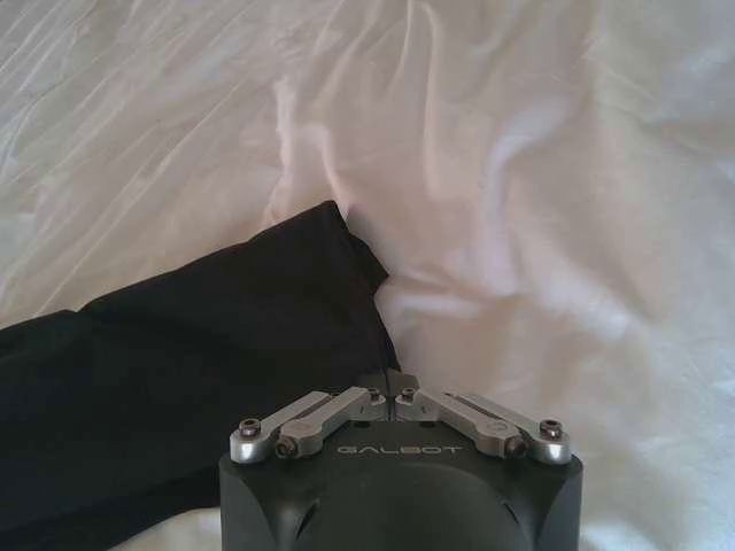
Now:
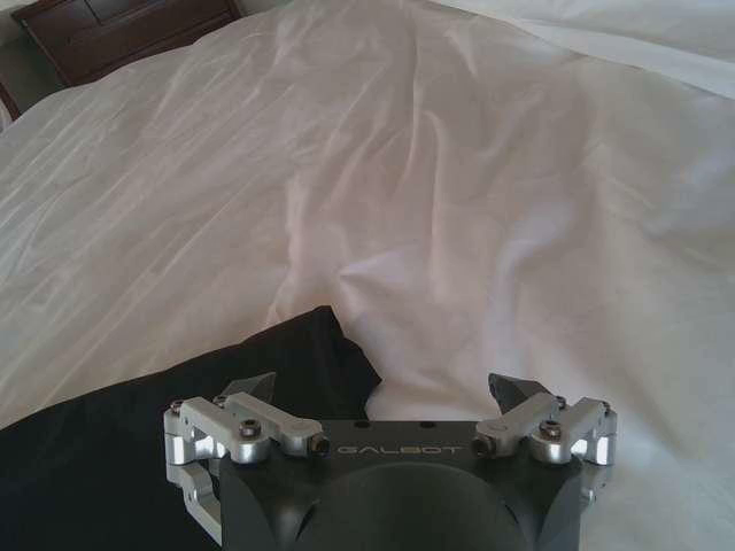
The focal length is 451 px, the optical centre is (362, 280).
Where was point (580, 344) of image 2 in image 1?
[567, 233]
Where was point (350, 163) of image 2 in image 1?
[341, 62]
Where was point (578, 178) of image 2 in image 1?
[576, 72]
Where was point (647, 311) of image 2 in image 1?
[633, 200]
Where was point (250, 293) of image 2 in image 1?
[242, 196]
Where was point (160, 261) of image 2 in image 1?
[148, 168]
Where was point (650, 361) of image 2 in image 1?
[632, 245]
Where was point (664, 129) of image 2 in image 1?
[671, 16]
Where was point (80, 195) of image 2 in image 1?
[57, 103]
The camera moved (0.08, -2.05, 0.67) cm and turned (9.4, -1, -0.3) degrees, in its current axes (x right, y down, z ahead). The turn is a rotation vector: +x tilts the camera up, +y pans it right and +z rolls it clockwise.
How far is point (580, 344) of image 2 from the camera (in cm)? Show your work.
Match in image 1: (567, 233)
Lens distortion: small
With the camera's turn undone = (567, 233) rotated by (-9.4, 1, 0.3) degrees = (576, 308)
Disparity in y = 308 − 344 = -36 px
Pixels from centre = 308 − 280 = 28 px
Depth = (focal length × move down − pixels from centre × move ahead) ÷ disparity = (451 × (-2.05) − 28 × 0.67) ÷ (-36) = (-924.55 − 18.76) ÷ (-36) = -943.31 ÷ (-36) = 26.2 cm
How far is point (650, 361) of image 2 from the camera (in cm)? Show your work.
Match in image 1: (632, 245)
Lens distortion: small
With the camera's turn undone = (632, 245) rotated by (-9.4, 1, 0.3) degrees = (643, 321)
Disparity in y = 321 − 361 = -40 px
Pixels from centre = 321 − 280 = 41 px
Depth = (focal length × move down − pixels from centre × move ahead) ÷ disparity = (451 × (-2.05) − 41 × 0.67) ÷ (-40) = (-924.55 − 27.47) ÷ (-40) = -952.02 ÷ (-40) = 23.8 cm
